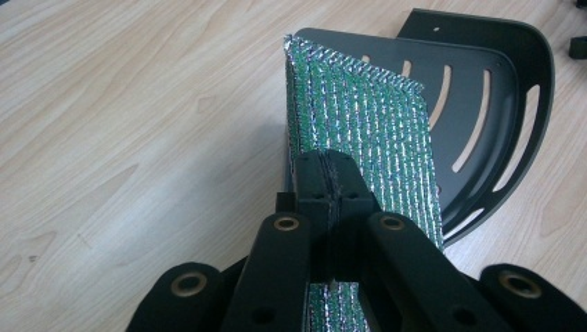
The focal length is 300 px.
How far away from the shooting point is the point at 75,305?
0.669 ft

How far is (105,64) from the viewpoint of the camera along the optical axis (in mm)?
256

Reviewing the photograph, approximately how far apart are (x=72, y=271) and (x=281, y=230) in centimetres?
21.3

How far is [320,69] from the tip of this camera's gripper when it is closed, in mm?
63

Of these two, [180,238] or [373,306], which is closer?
[373,306]

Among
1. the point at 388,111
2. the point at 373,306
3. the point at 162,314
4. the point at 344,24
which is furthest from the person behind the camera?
the point at 344,24

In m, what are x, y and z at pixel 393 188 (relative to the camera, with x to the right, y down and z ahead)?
(0.053, 0.012, 0.158)

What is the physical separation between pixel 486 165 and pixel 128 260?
30.1cm

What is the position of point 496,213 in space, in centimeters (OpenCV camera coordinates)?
(17.2, 4.0, 25.3)

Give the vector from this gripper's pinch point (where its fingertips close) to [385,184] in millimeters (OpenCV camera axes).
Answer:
(38, 2, 41)

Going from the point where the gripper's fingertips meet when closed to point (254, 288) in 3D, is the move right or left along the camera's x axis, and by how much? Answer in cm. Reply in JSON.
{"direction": "left", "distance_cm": 1.7}

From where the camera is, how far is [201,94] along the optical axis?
257mm

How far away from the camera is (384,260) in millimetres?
64

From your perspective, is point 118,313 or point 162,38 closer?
point 118,313

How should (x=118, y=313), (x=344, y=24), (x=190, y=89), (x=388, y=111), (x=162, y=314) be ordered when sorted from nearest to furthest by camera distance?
1. (x=162, y=314)
2. (x=388, y=111)
3. (x=118, y=313)
4. (x=190, y=89)
5. (x=344, y=24)

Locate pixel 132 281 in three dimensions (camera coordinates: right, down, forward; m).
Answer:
(-0.114, 0.082, 0.211)

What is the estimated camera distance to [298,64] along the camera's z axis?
0.452ft

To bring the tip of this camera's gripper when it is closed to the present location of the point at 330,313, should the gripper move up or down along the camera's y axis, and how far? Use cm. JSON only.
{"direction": "down", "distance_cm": 4.0}

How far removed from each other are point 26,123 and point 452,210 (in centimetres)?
34.9

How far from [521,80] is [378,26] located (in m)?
0.15

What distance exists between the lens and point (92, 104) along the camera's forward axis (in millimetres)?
245

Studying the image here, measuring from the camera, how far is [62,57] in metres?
0.25

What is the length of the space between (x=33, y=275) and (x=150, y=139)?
122 millimetres

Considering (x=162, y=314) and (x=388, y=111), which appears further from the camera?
(x=388, y=111)

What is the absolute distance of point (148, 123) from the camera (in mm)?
245

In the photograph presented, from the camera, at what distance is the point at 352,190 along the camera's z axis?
0.281 ft

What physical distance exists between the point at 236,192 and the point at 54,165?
14.0 centimetres
